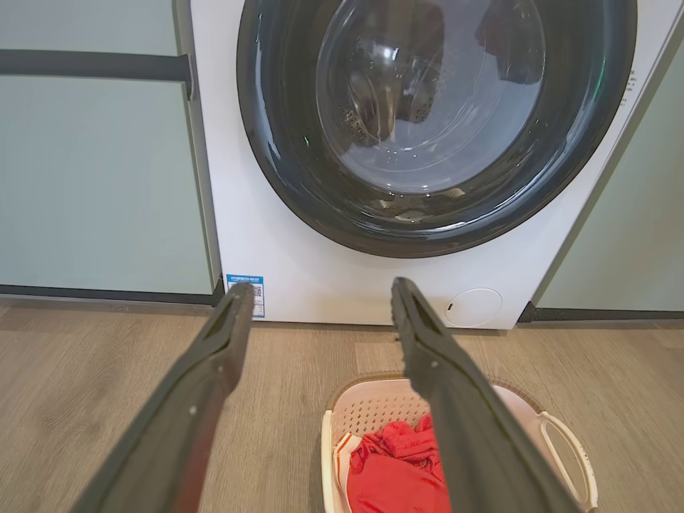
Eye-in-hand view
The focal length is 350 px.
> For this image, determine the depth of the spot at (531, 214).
~53.1 cm
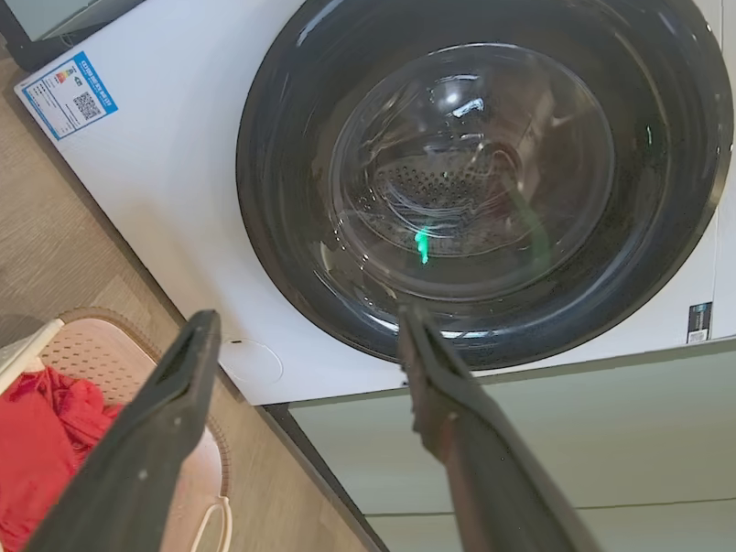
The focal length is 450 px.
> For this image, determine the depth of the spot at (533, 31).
~39.5 cm
